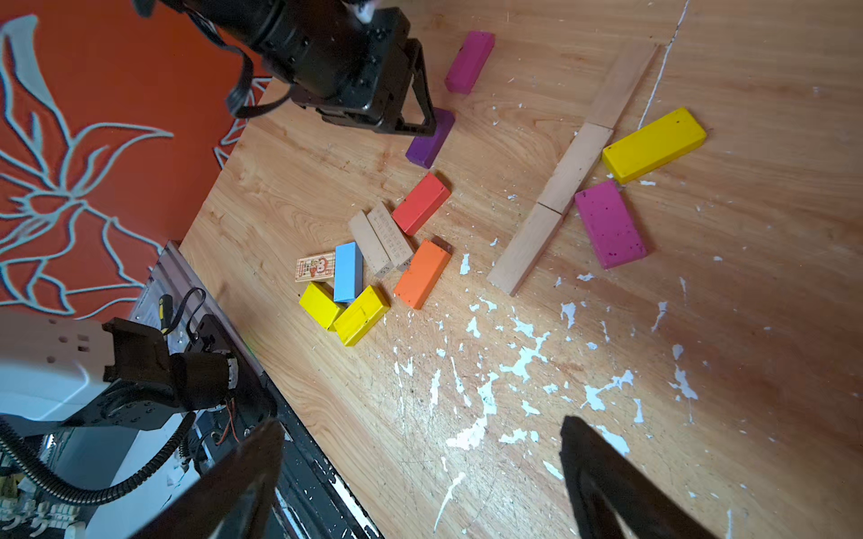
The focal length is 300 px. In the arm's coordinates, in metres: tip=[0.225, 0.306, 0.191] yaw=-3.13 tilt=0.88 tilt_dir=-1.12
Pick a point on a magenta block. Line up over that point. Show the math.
Magenta block: at (616, 240)
Spot straight below the gripper: (521, 393)
Offset right in the picture ≈ 0.080 m
Offset up in the picture ≈ 0.105 m
Picture right, in the arm's axes = (cos(yaw), sin(yaw)) = (cos(-3.13), sin(-3.13)) = (-1.000, -0.012)
Picture up, in the arm's axes = (-sin(yaw), cos(yaw)) = (0.012, -1.000)
Move = offset right × picture right + offset up × picture up = 0.080 × (-1.000, -0.012) + 0.105 × (0.012, -1.000) = (-0.079, -0.106) m
Target = tip + move = (0.225, 0.306) + (-0.079, -0.106) = (0.146, 0.200) m
Distance to move = √((-0.079)² + (-0.106)²) = 0.132 m
Lined up to begin with (within 0.02 m)? 0.132 ≥ 0.02, so no
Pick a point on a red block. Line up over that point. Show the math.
Red block: at (429, 193)
Spot straight below the gripper: (521, 393)
Offset right in the picture ≈ -0.072 m
Offset up in the picture ≈ 0.175 m
Picture right, in the arm's axes = (cos(yaw), sin(yaw)) = (cos(-3.13), sin(-3.13)) = (-1.000, -0.012)
Picture up, in the arm's axes = (-sin(yaw), cos(yaw)) = (0.012, -1.000)
Move = offset right × picture right + offset up × picture up = -0.072 × (-1.000, -0.012) + 0.175 × (0.012, -1.000) = (0.074, -0.174) m
Target = tip + move = (0.225, 0.306) + (0.074, -0.174) = (0.299, 0.132) m
Distance to move = √(0.074² + (-0.174)²) = 0.189 m
Lined up to begin with (within 0.02 m)? 0.189 ≥ 0.02, so no
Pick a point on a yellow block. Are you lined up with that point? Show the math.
Yellow block: at (675, 133)
Spot straight below the gripper: (521, 393)
Offset right in the picture ≈ 0.130 m
Offset up in the picture ≈ 0.178 m
Picture right, in the arm's axes = (cos(yaw), sin(yaw)) = (cos(-3.13), sin(-3.13)) = (-1.000, -0.012)
Picture up, in the arm's axes = (-sin(yaw), cos(yaw)) = (0.012, -1.000)
Move = offset right × picture right + offset up × picture up = 0.130 × (-1.000, -0.012) + 0.178 × (0.012, -1.000) = (-0.128, -0.180) m
Target = tip + move = (0.225, 0.306) + (-0.128, -0.180) = (0.097, 0.126) m
Distance to move = √((-0.128)² + (-0.180)²) = 0.221 m
Lined up (within 0.02 m)? 0.221 ≥ 0.02, so no
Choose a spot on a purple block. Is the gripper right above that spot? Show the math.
Purple block: at (424, 148)
Spot straight below the gripper: (521, 393)
Offset right in the picture ≈ -0.080 m
Offset up in the picture ≈ 0.229 m
Picture right, in the arm's axes = (cos(yaw), sin(yaw)) = (cos(-3.13), sin(-3.13)) = (-1.000, -0.012)
Picture up, in the arm's axes = (-sin(yaw), cos(yaw)) = (0.012, -1.000)
Move = offset right × picture right + offset up × picture up = -0.080 × (-1.000, -0.012) + 0.229 × (0.012, -1.000) = (0.083, -0.228) m
Target = tip + move = (0.225, 0.306) + (0.083, -0.228) = (0.308, 0.078) m
Distance to move = √(0.083² + (-0.228)²) = 0.243 m
Lined up (within 0.02 m)? 0.243 ≥ 0.02, so no
